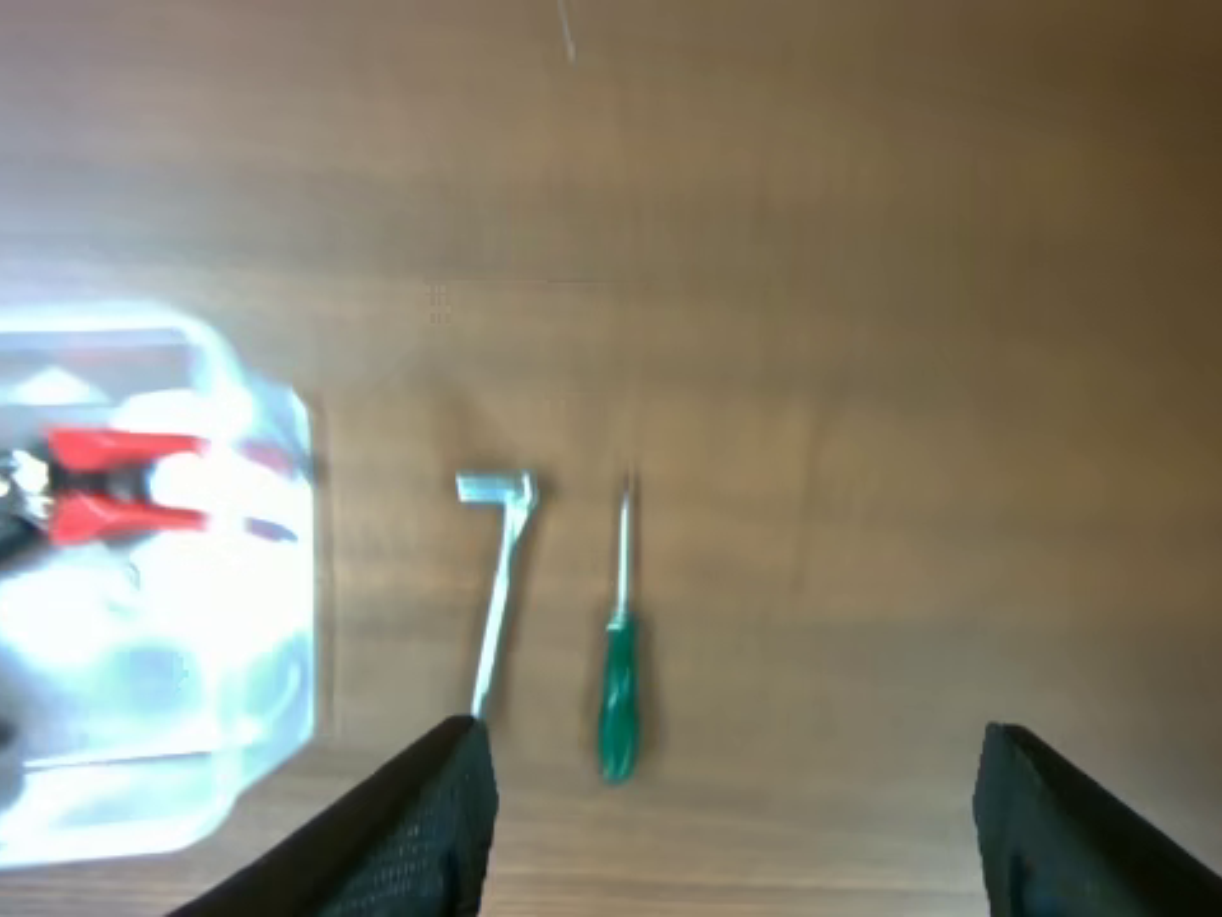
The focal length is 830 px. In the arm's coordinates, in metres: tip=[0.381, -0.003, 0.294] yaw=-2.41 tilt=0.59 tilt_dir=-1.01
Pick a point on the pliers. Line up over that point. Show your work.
Pliers: pixel (54, 492)
Going straight down, the gripper lands at: (662, 624)
Error right in the picture ~ -0.268 m
Error up in the picture ~ 0.055 m
Picture right, in the arm's axes = (cos(yaw), sin(yaw)) = (cos(-2.41), sin(-2.41)) = (-0.744, -0.668)
Picture up, in the arm's axes = (-sin(yaw), cos(yaw)) = (0.668, -0.744)
Move = error right * picture right + error up * picture up = -0.268 * (-0.744, -0.668) + 0.055 * (0.668, -0.744) = (0.236, 0.138) m
New position = tip + move = (0.381, -0.003) + (0.236, 0.138) = (0.617, 0.135) m
Distance to move = sqrt(0.236**2 + 0.138**2) = 0.273 m
Lined up to begin with (within 0.02 m)? 0.273 >= 0.02, so no
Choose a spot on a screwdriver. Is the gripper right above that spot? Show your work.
Screwdriver: pixel (619, 701)
Going straight down, the gripper lands at: (662, 624)
Error right in the picture ~ -0.019 m
Error up in the picture ~ -0.033 m
Picture right, in the arm's axes = (cos(yaw), sin(yaw)) = (cos(-2.41), sin(-2.41)) = (-0.744, -0.668)
Picture up, in the arm's axes = (-sin(yaw), cos(yaw)) = (0.668, -0.744)
Move = error right * picture right + error up * picture up = -0.019 * (-0.744, -0.668) + (-0.033) * (0.668, -0.744) = (-0.008, 0.037) m
New position = tip + move = (0.381, -0.003) + (-0.008, 0.037) = (0.373, 0.034) m
Distance to move = sqrt((-0.008)**2 + 0.037**2) = 0.038 m
Lined up (within 0.02 m)? 0.038 >= 0.02, so no
